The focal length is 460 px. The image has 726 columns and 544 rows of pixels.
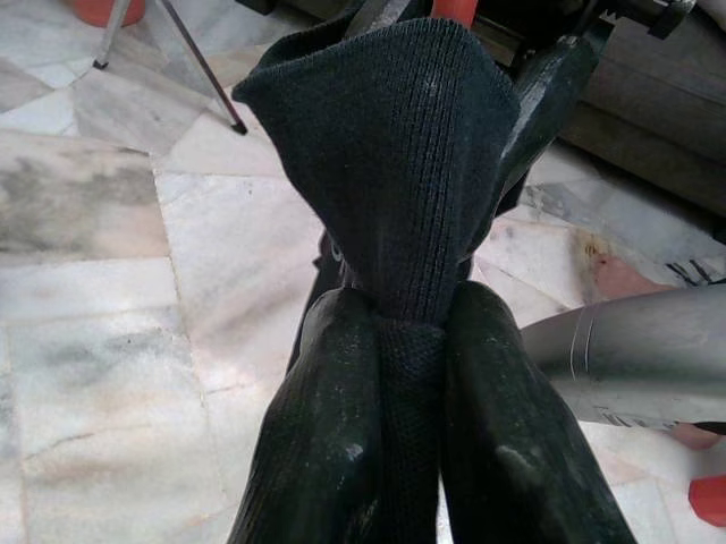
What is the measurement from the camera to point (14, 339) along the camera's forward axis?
2.685ft

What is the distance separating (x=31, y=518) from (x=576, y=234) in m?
1.274

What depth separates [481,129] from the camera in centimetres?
7.9

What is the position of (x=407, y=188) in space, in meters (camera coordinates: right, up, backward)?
(0.007, 0.013, -0.076)

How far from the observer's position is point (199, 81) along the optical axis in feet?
3.838

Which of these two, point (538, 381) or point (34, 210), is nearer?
point (538, 381)

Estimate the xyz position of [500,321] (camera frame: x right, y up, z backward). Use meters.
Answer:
(0.021, -0.008, -0.073)

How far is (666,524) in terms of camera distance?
35.76 inches

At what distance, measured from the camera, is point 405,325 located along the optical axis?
2.99 inches

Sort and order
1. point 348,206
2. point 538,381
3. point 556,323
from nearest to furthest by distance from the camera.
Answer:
point 538,381
point 348,206
point 556,323

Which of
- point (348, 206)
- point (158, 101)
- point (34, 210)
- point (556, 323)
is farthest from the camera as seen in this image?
point (158, 101)

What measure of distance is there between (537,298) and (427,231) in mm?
1088

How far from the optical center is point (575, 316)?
0.369 metres

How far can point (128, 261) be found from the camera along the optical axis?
0.914 meters

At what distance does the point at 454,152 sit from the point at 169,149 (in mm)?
1116

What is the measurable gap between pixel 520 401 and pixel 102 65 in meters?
1.402

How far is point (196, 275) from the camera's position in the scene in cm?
91.6

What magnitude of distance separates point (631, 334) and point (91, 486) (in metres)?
0.800

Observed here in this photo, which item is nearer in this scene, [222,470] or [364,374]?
[364,374]

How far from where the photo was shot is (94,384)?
0.797 metres

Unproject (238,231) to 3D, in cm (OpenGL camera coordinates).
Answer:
(-26.9, 8.1, -97.5)

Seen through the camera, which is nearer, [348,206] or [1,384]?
[348,206]

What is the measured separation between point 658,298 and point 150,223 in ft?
3.025
